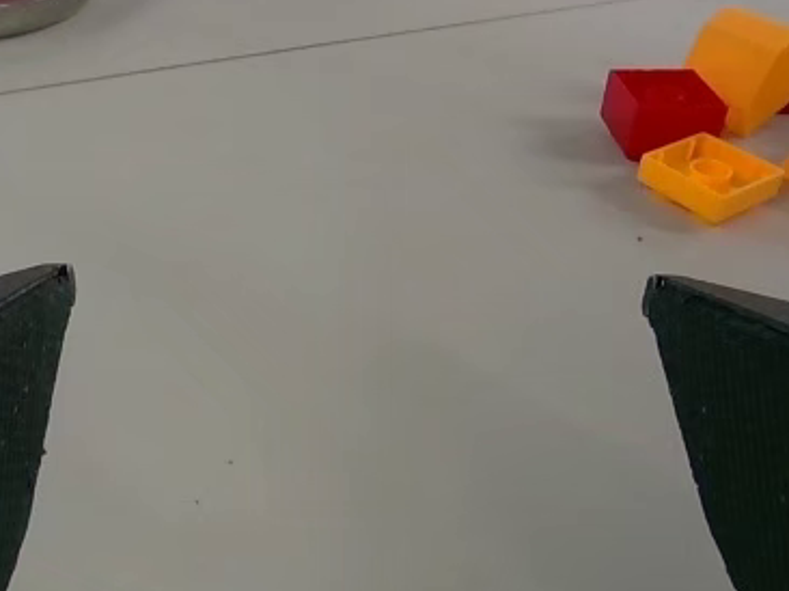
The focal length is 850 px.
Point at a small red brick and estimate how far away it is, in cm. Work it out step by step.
Location: (654, 106)
Edge pixels: (602, 115), (725, 115)
Size in pixels = 725 - 602 = 123 px
Physical size ≈ 4.1 cm
Depth = focal length × physical size / size in pixels = 850 × 4.1 / 123 = 28.3 cm
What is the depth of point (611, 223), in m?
0.272
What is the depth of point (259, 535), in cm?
17.4
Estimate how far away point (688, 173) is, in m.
0.278
